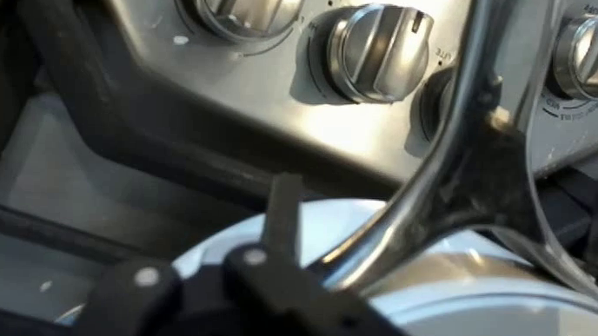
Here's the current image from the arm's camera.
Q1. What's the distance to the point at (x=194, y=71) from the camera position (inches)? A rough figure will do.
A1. 10

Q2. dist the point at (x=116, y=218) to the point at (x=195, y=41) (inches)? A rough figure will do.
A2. 3

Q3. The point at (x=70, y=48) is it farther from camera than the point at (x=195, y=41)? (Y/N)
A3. N

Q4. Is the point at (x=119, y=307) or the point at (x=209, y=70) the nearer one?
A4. point at (x=119, y=307)

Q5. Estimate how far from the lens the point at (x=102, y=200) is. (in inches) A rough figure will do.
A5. 11

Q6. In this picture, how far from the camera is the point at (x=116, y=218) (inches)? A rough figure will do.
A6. 11

